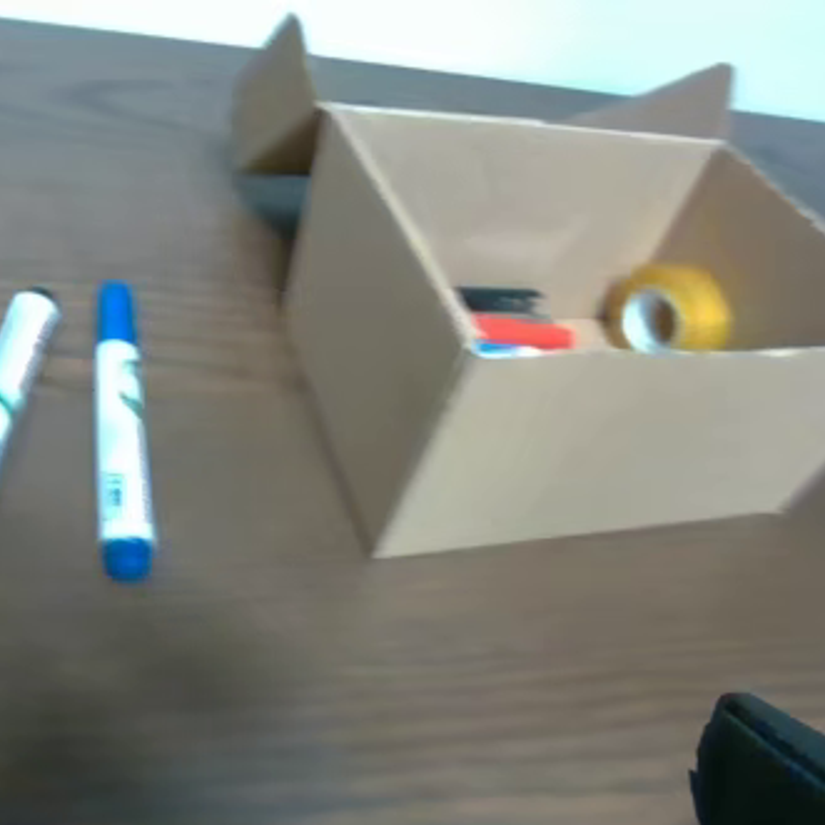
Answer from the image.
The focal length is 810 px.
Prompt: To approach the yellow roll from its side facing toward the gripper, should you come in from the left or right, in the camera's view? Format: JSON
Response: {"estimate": "left"}

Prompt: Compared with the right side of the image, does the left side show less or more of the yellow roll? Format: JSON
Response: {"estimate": "less"}

